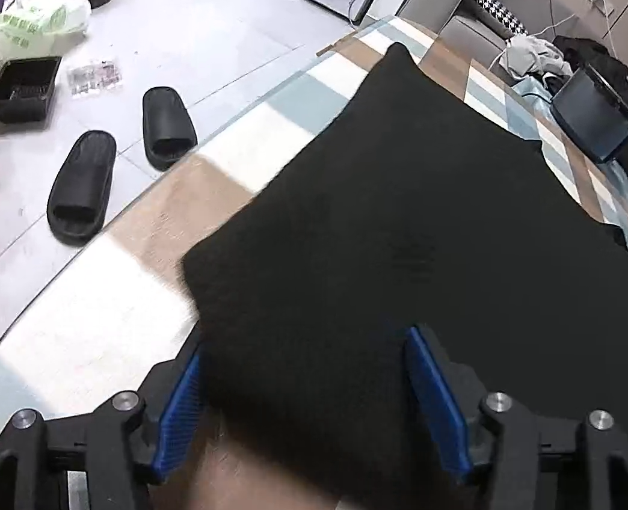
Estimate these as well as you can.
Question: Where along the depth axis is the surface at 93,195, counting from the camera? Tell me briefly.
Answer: Somewhere near 70.2cm.

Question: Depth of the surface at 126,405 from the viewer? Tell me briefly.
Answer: 7.2cm or so.

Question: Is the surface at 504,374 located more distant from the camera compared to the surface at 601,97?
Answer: No

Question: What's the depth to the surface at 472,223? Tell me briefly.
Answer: The camera is 21.0cm from the surface at 472,223.

